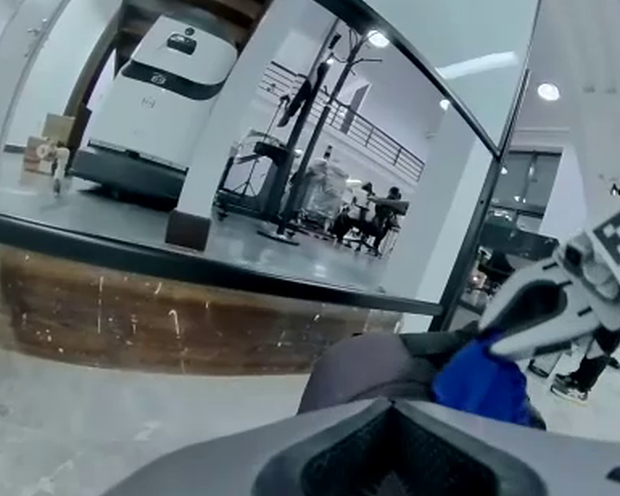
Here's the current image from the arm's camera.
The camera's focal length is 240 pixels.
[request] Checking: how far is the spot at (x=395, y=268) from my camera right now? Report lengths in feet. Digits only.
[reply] 3.3
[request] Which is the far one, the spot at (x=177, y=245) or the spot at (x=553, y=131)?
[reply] spot at (x=553, y=131)
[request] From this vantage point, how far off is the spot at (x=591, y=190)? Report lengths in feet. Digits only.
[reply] 7.0
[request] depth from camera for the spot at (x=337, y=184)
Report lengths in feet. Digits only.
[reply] 11.1
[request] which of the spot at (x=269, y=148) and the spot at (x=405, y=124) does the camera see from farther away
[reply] spot at (x=405, y=124)
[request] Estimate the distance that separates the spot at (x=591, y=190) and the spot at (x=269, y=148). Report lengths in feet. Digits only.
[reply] 14.7
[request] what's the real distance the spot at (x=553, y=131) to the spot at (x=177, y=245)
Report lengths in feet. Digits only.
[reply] 22.2
